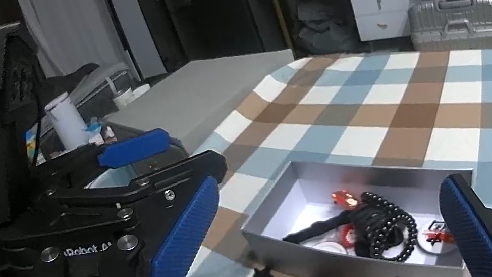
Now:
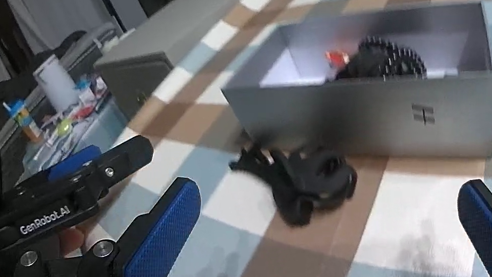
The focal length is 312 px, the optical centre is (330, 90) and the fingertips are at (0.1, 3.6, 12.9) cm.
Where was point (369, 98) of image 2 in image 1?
[362, 267]
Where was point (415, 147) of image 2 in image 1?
out of view
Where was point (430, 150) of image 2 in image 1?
out of view
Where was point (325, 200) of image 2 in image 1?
out of view
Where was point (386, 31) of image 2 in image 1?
[385, 183]
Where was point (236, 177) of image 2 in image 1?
out of view
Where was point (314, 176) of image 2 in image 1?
out of view
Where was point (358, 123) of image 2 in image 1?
[352, 276]
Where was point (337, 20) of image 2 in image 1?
[343, 167]
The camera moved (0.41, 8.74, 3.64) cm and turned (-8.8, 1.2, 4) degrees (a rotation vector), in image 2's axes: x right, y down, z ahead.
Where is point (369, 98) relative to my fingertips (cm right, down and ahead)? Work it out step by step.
Same point in image 1: (362, 267)
Lens distortion: too large to triangulate
Estimated depth ≈ 17.6 cm
Right of the camera = (x − centre x) × depth / focal length = (369 − 330) × 17.6 / 312 = 2.2 cm
Down from the camera = (y − centre y) × depth / focal length = (98 − 90) × 17.6 / 312 = 0.5 cm
From the fingertips = (right, down, depth) − fingertips = (2.2, 0.5, 17.6) − (0.1, 3.6, 12.9) = (2.1, -3.1, 4.7) cm
Between the fingers? no
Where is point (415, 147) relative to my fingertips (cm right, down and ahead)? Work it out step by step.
Same point in image 1: out of view, so can't triangulate
Estimated depth ≈ 18.9 cm
Right of the camera ≈ 5.3 cm
Down from the camera ≈ 3.6 cm
From the fingertips = (right, down, depth) − fingertips = (5.3, 3.6, 18.9) − (0.1, 3.6, 12.9) = (5.2, 0.0, 6.0) cm
Between the fingers? no
